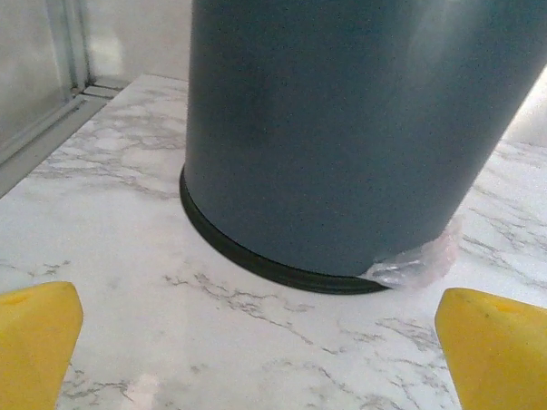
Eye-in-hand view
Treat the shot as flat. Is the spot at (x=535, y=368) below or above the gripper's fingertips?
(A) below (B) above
(A)
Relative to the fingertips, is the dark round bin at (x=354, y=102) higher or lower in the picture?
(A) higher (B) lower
(A)
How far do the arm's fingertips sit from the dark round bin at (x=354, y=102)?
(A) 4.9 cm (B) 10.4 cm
(B)
